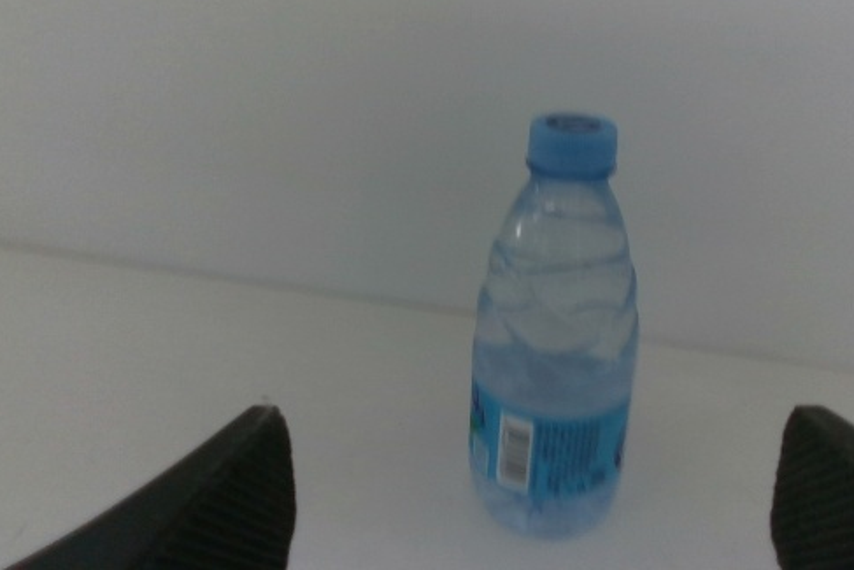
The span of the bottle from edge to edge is 0.06 m.
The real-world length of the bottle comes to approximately 0.16 m.
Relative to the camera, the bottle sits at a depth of 0.28 m.
